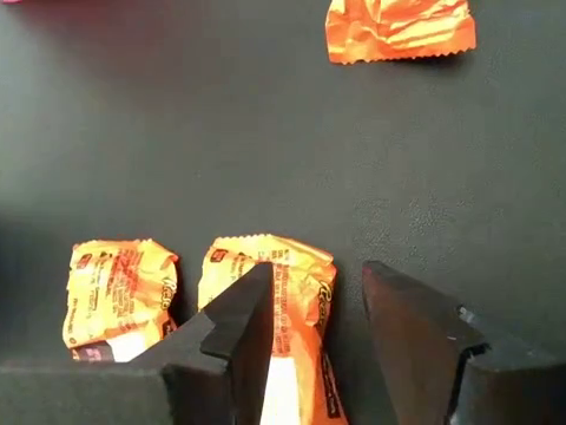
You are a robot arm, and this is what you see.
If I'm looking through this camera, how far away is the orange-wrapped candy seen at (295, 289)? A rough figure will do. 121 mm
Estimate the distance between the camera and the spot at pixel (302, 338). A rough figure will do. 116 mm
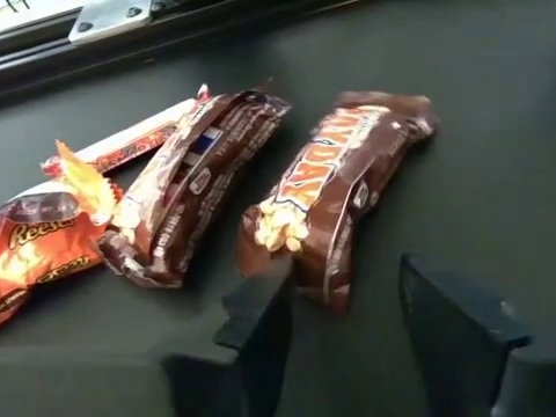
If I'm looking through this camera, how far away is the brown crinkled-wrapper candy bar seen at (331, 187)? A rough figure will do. 106 mm
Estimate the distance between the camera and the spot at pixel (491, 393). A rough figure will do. 59 mm
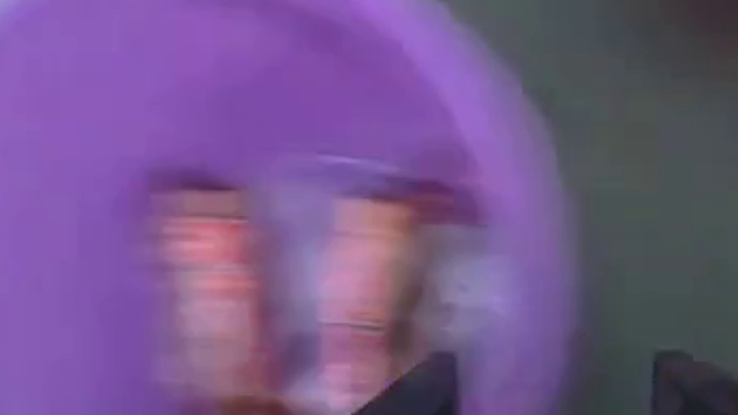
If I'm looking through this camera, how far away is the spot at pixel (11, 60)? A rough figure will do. 179 mm
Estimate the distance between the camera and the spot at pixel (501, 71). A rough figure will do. 251 mm
